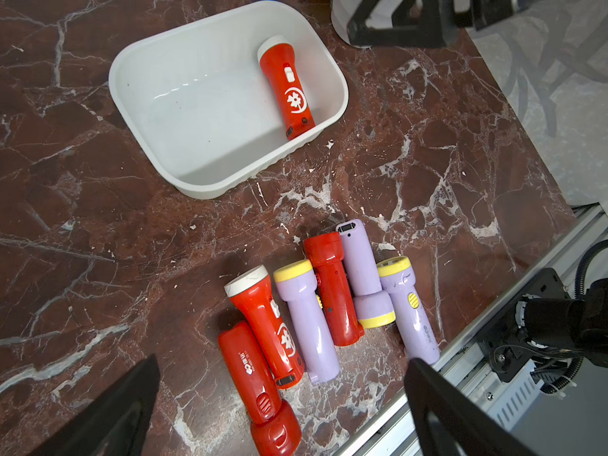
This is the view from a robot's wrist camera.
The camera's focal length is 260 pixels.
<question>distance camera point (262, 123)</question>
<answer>About 340 millimeters from the camera.</answer>
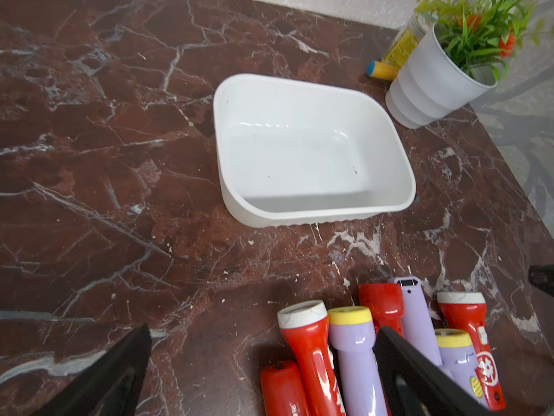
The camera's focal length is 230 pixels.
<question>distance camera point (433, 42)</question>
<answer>About 356 millimeters from the camera.</answer>
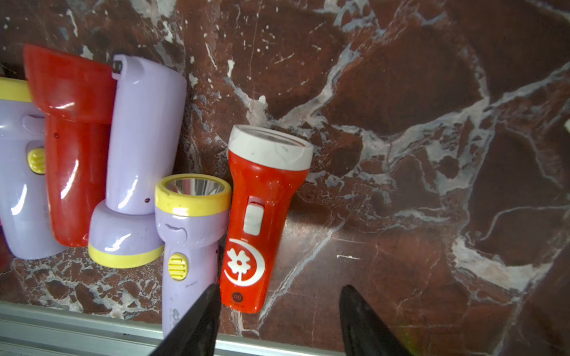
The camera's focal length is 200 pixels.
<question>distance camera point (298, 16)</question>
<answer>About 125 millimeters from the camera.</answer>
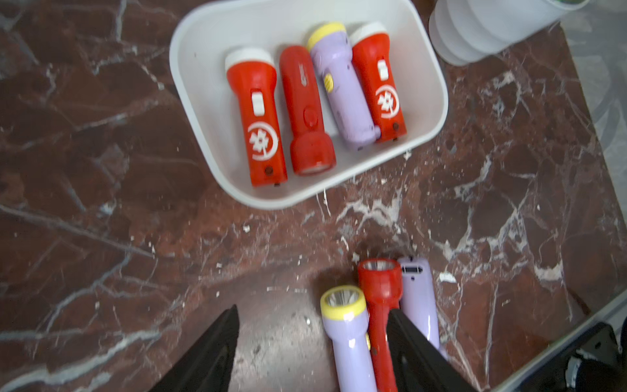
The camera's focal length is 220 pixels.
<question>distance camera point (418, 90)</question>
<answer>About 254 millimeters from the camera.</answer>
